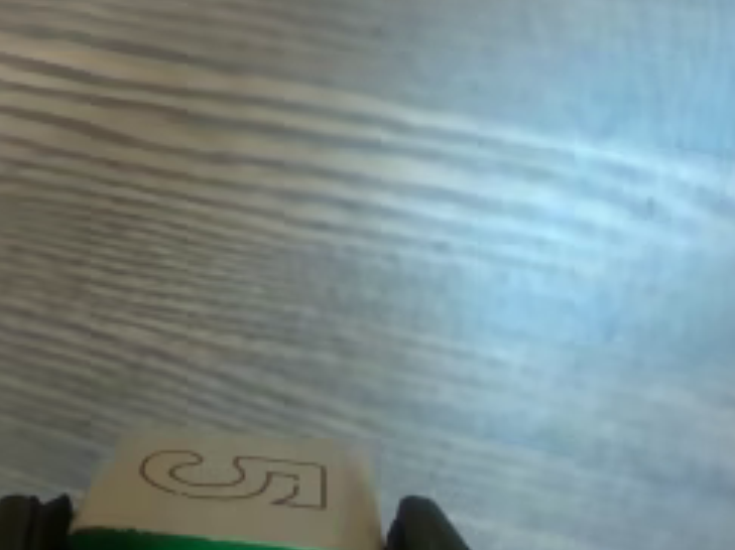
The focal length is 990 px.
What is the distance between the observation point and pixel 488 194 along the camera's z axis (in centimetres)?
25.0

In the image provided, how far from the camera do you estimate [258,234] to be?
0.816ft

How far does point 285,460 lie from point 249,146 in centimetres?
15.4

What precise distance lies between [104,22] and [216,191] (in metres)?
0.05

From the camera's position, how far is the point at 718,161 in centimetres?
25.0

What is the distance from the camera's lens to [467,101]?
24.8 cm

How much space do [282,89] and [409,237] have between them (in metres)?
0.05

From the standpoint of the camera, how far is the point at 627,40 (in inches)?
9.76

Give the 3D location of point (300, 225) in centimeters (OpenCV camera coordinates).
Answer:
(-1.8, -1.3, 24.9)

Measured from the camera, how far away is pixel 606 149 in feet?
0.82

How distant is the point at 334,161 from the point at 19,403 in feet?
0.34

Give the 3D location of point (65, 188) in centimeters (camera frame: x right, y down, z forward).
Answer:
(-7.9, -2.2, 24.7)

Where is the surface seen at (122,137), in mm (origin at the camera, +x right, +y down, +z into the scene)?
(-63, -36, 246)

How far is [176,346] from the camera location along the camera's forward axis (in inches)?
9.86

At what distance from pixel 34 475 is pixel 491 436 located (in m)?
0.12

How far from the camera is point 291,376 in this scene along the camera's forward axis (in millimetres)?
252

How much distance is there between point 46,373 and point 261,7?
110 mm

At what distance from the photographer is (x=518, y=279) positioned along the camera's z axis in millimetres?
251
